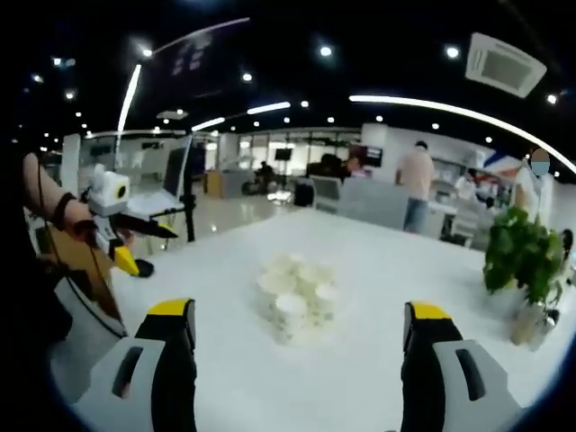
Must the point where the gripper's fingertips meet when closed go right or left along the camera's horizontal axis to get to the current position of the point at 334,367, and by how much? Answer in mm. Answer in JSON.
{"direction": "right", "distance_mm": 49}

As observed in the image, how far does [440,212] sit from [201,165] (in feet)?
18.261

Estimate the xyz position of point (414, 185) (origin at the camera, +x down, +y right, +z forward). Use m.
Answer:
(-0.411, 1.439, 2.031)

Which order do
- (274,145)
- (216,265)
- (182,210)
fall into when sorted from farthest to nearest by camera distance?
(274,145) > (182,210) > (216,265)

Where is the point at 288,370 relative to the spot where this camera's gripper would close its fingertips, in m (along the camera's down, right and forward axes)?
(0.188, -0.027, 0.108)

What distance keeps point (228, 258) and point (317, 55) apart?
10.329 ft

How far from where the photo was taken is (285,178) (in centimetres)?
521.1

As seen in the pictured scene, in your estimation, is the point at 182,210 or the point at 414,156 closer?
the point at 182,210

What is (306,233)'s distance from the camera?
2.878 ft

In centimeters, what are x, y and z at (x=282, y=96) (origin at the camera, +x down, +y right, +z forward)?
(-290.9, -37.8, 387.3)

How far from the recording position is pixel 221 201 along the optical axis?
15.586ft

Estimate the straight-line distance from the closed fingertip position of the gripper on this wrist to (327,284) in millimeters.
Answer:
245

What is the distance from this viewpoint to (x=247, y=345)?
0.278 m

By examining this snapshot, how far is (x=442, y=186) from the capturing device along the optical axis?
371.7 centimetres

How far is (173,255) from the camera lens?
0.539m

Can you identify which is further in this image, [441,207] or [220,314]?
[441,207]

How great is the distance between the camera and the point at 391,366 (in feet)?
0.756

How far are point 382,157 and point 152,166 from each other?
5886 mm

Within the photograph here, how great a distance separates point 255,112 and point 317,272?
533.8cm

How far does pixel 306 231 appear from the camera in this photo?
89.9 cm

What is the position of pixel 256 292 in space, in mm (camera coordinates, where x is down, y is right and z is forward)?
(178, -102, 435)

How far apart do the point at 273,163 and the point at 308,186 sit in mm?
1519

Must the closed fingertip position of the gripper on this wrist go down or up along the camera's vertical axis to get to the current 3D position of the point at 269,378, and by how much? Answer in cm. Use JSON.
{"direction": "down", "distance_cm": 19.0}

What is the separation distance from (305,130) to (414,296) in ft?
18.275

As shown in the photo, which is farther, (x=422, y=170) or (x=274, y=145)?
(x=274, y=145)

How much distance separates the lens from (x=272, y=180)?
17.520 ft

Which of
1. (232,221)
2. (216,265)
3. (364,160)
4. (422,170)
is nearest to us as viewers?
(216,265)
